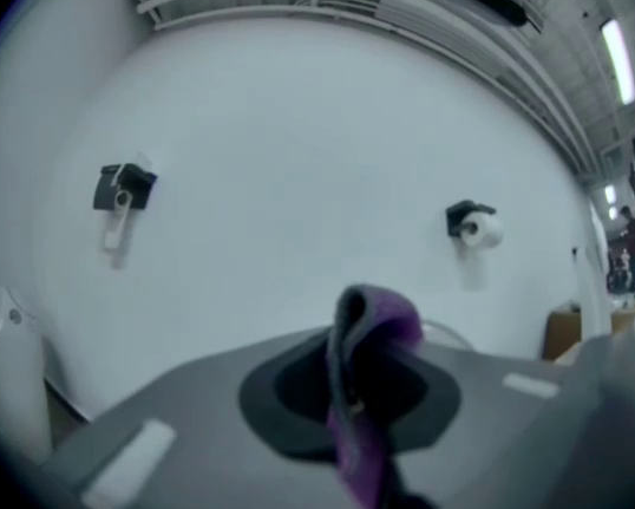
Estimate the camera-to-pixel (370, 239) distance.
approx. 45.3 cm
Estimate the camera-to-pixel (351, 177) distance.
approx. 47.0 cm
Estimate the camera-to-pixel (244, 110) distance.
approx. 47.2 cm
